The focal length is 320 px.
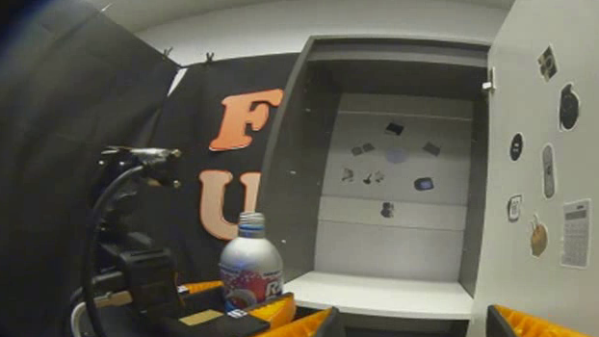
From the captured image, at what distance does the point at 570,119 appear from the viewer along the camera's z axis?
17.7 centimetres

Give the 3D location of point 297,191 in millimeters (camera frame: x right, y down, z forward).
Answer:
(-6, 56, 677)

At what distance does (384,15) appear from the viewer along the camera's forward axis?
1.497 meters

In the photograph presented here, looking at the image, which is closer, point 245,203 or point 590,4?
point 590,4

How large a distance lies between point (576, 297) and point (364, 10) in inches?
71.97

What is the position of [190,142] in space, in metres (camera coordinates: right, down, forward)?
(-0.471, -0.124, 1.225)

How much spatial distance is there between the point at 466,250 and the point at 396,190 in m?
0.262

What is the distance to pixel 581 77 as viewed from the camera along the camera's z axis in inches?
6.24

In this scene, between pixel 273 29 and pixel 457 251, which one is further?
pixel 273 29

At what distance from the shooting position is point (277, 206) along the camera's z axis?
0.590 m

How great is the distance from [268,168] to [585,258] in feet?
1.603

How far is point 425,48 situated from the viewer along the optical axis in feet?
1.901

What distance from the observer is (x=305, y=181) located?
2.376ft

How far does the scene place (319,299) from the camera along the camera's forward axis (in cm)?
52.0

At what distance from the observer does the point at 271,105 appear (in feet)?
3.825

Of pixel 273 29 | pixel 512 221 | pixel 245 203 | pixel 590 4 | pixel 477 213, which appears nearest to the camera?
pixel 590 4

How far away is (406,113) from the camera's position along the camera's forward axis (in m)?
0.834

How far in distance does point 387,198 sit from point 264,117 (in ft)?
2.019

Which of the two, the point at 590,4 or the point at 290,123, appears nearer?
the point at 590,4

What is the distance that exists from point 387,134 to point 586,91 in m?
0.686

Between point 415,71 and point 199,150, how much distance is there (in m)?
0.892

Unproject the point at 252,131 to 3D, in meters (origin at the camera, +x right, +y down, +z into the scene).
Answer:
(-0.185, -0.158, 1.153)

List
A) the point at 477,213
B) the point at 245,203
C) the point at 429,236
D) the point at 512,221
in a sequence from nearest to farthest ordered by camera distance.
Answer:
the point at 512,221 < the point at 477,213 < the point at 429,236 < the point at 245,203
